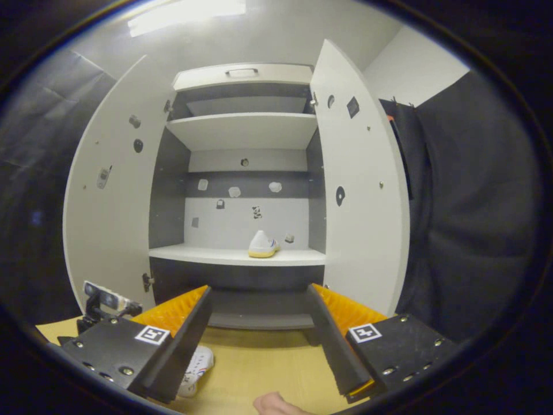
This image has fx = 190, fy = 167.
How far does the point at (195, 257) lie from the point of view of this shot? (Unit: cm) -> About 40.9 centimetres from the camera.
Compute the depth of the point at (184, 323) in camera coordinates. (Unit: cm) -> Its depth is about 7.7 centimetres.
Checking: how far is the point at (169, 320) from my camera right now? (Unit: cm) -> Depth: 7.6 centimetres.
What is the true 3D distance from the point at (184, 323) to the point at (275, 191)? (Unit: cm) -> ~69.6 centimetres
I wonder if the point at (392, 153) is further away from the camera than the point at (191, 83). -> no
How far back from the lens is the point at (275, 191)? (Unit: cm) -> Estimated at 75.4 centimetres.
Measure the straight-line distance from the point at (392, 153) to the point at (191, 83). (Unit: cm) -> Approximately 68.8 centimetres.
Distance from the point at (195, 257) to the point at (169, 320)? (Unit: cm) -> Straight line: 36.6 centimetres.
